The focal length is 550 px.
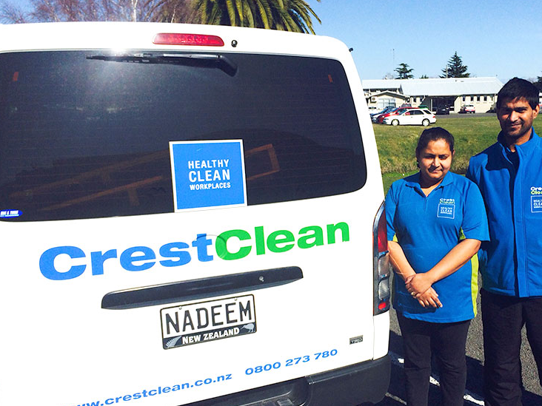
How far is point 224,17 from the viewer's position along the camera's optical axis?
24395 mm

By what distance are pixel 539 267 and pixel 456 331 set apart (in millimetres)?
545

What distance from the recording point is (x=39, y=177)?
6.65ft

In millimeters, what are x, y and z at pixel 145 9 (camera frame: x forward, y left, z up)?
(27645, 6233, 9602)

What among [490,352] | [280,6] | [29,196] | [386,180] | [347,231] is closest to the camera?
[29,196]

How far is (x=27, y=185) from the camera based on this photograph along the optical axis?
201 centimetres

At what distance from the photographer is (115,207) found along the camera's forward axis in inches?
83.2

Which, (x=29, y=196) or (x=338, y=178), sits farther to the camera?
(x=338, y=178)

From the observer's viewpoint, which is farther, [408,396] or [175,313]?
[408,396]

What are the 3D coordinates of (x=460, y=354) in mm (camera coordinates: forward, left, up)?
(2986, -1032, -824)

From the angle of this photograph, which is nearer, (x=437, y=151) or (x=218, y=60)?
(x=218, y=60)

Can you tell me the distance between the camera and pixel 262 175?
2341 mm

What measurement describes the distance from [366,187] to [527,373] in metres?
2.24

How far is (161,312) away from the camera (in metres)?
2.19

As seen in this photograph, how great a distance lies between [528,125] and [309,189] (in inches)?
49.7

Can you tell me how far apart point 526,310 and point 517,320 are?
0.08 m

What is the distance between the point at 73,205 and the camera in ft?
6.76

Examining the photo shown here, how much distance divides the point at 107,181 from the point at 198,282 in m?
0.53

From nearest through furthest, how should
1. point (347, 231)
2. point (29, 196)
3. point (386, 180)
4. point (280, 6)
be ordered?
point (29, 196) < point (347, 231) < point (386, 180) < point (280, 6)

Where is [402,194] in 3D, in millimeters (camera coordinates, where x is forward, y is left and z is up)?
(3037, -724, 45)

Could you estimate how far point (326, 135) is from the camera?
2517 mm

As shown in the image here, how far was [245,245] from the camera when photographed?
230 cm

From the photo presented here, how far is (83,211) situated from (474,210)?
6.37ft
